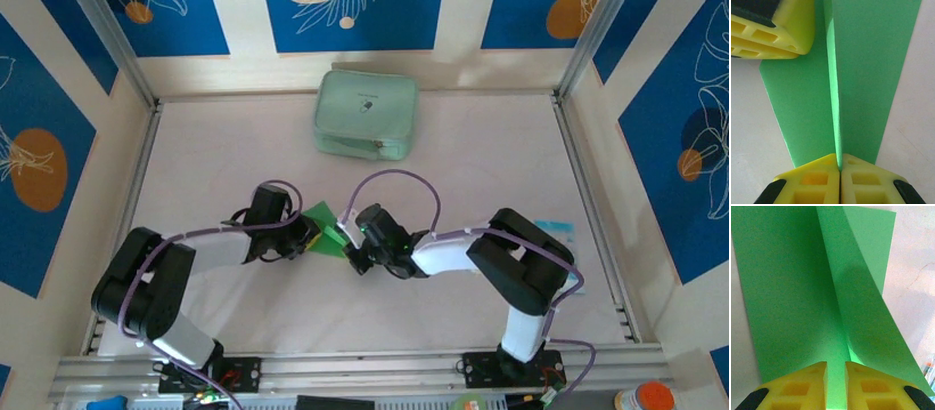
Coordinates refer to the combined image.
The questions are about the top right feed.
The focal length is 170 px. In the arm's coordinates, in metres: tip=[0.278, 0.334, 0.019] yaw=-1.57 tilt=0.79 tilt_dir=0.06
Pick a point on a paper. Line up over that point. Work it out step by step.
Paper: at (864, 63)
Going straight down, the gripper lands at: (840, 161)
Gap right in the picture ≈ 0.016 m
Gap up in the picture ≈ 0.063 m
Picture right, in the arm's axes = (cos(yaw), sin(yaw)) = (cos(-1.57), sin(-1.57)) = (0.001, -1.000)
Picture up, in the arm's axes = (-sin(yaw), cos(yaw)) = (1.000, 0.001)
Move = gap right × picture right + gap up × picture up = 0.016 × (0.001, -1.000) + 0.063 × (1.000, 0.001) = (0.063, -0.016) m
New position = tip + move = (0.278, 0.334) + (0.063, -0.016) = (0.341, 0.318) m
Distance to move = √(0.063² + (-0.016)²) = 0.065 m
Lined up before the move (within 0.02 m)? 0.065 ≥ 0.02, so no
